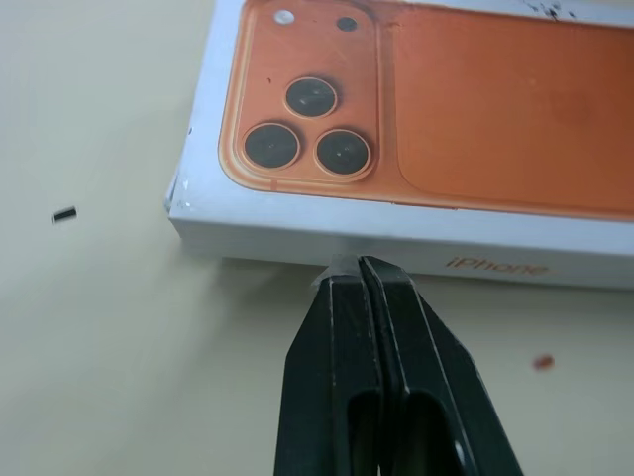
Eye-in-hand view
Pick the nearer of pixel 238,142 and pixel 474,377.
Between pixel 474,377 and pixel 238,142, the nearer to the camera turns out to be pixel 474,377.
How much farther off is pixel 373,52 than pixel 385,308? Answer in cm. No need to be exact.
The front-to-back separation from pixel 385,308 back to pixel 373,52 is 5 centimetres.
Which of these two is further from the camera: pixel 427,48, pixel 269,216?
Comparing pixel 427,48 with pixel 269,216, the object at greater depth is pixel 427,48.
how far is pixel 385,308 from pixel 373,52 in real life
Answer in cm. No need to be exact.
Between pixel 373,52 and pixel 385,308, the distance is 9 centimetres.
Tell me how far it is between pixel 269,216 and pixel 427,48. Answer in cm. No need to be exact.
The distance of pixel 269,216 from pixel 427,48 is about 7 centimetres.
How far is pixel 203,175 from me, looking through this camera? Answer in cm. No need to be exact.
The scene depth at pixel 203,175 is 10 centimetres.
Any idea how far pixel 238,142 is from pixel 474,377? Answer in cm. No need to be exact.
Between pixel 238,142 and pixel 474,377, the distance is 8 centimetres.
